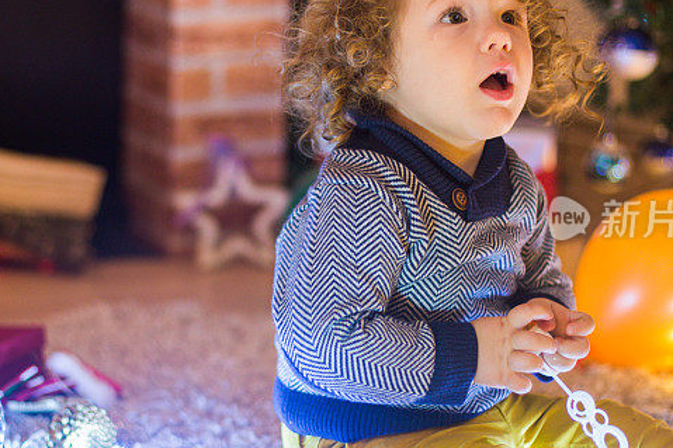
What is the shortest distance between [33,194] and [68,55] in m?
0.35

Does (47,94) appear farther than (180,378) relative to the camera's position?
Yes

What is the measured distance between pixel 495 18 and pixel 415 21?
77 mm

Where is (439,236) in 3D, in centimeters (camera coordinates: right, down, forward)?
(10, 1, 109)

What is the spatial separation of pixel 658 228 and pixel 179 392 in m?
0.64

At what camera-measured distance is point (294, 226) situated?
1.14m

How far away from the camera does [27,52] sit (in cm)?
222

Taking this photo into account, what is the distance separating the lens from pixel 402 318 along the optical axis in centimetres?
109

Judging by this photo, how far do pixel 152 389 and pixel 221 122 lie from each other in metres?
0.78

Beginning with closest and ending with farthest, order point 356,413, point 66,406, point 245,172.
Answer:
point 356,413
point 66,406
point 245,172

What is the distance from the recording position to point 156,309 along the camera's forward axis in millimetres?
1793

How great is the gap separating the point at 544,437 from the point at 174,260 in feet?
3.54

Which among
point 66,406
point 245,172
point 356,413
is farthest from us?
point 245,172

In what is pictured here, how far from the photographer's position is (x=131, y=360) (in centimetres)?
157

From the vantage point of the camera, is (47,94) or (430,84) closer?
(430,84)

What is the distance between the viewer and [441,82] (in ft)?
3.59

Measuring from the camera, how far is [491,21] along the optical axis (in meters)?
1.10

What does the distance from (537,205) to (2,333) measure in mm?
648

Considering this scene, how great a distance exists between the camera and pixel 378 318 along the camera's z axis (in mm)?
1034

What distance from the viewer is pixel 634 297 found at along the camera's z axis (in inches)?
58.0

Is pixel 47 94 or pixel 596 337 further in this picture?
pixel 47 94

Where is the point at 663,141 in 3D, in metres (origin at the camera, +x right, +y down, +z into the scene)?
(0.51, -0.13, 1.83)

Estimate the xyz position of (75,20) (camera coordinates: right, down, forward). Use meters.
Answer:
(-0.51, -0.40, 2.25)
